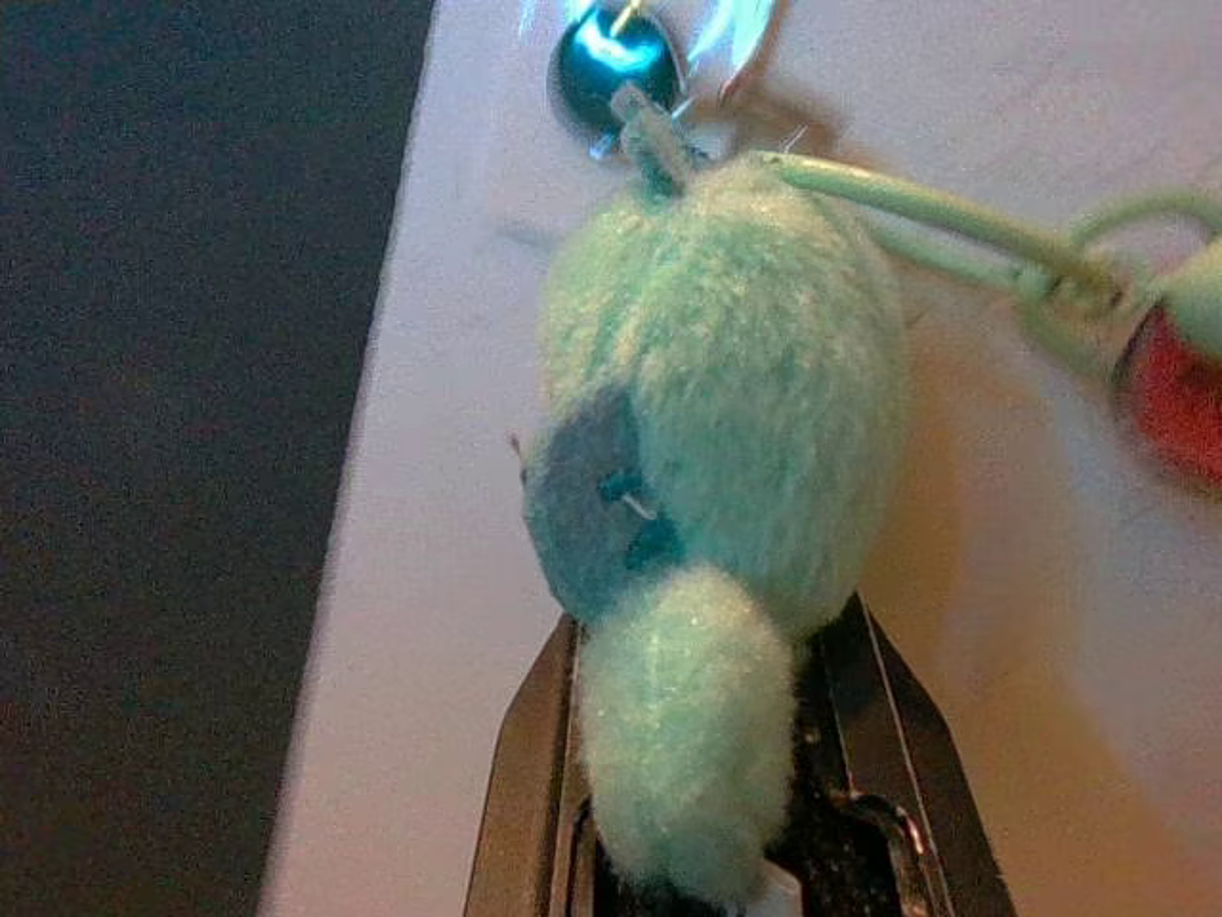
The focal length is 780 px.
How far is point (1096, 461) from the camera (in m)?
0.09
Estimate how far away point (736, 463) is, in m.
0.07
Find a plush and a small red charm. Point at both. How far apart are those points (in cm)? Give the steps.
Plush: pixel (718, 478), depth ≈ 6.9 cm
Small red charm: pixel (1175, 383), depth ≈ 7.9 cm
Gap in the image plane ≈ 4.9 cm
Depth gap = 7.9 - 6.9 = 1.0 cm
Distance = √(gap in the image plane² + depth gap²) = √(4.9² + 1.0²) = 5.0 cm
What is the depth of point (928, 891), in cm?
6.3
